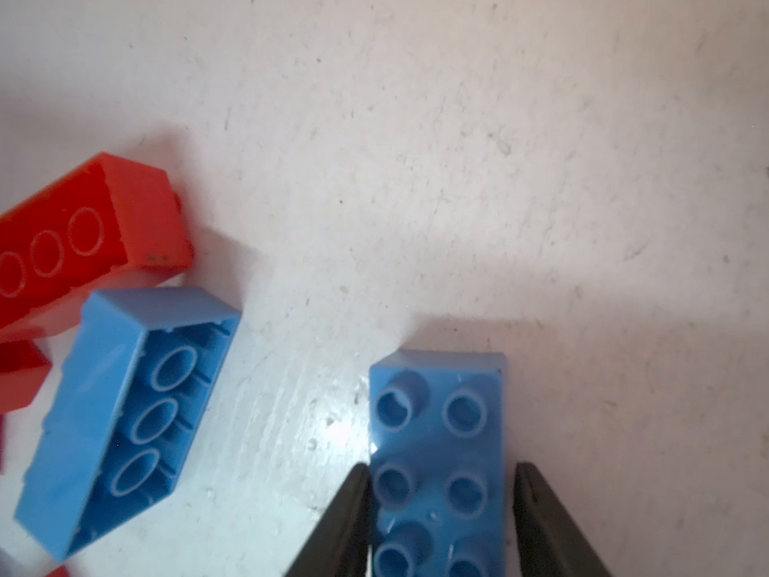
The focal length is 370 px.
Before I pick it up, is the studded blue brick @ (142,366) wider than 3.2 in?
no

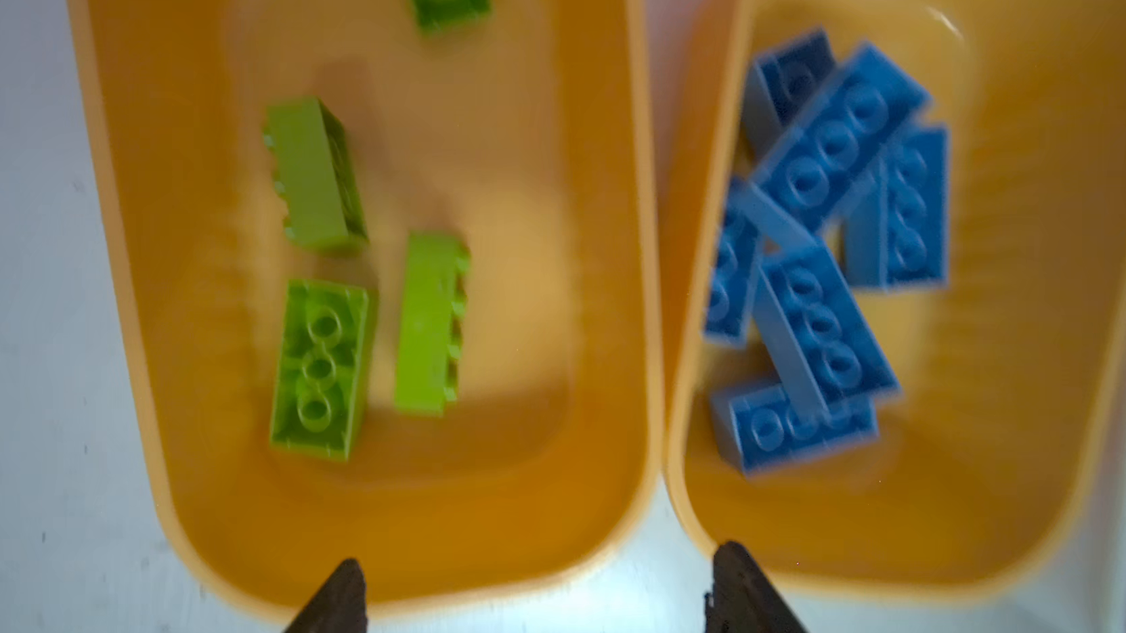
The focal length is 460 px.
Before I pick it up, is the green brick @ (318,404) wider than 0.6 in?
yes

